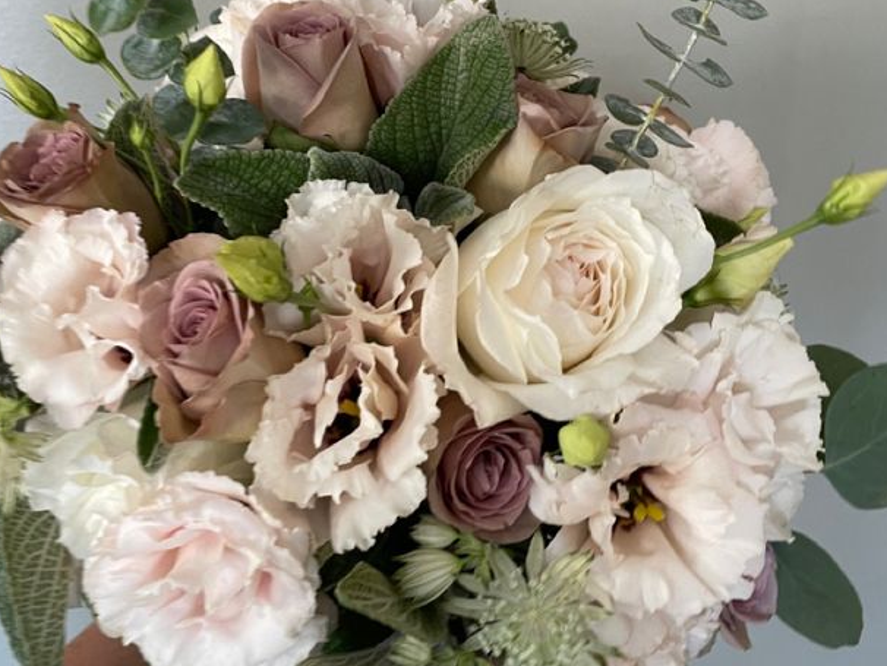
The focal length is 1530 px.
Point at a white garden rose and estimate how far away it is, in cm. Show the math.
Position in the image: (565, 294)
Endpoints: (448, 382), (691, 207)
Size in pixels = √((691 - 448)² + (382 - 207)²) = 299 px
Real size ≈ 9.5 cm
Depth = focal length · real size / size in pixels = 1530 · 9.5 / 299 = 48.6 cm
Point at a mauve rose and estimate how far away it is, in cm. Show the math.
Position in the image: (205, 346)
Endpoints: (179, 240), (231, 442)
Size in pixels = √((231 - 179)² + (442 - 240)²) = 209 px
Real size ≈ 6.5 cm
Depth = focal length · real size / size in pixels = 1530 · 6.5 / 209 = 47.6 cm
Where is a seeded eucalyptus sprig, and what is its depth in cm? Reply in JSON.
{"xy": [704, 10], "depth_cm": 57.0}
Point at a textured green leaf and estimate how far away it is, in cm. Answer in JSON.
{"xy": [28, 590], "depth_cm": 51.0}
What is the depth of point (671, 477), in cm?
50.5
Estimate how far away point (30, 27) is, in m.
0.772
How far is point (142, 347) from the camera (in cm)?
47.5
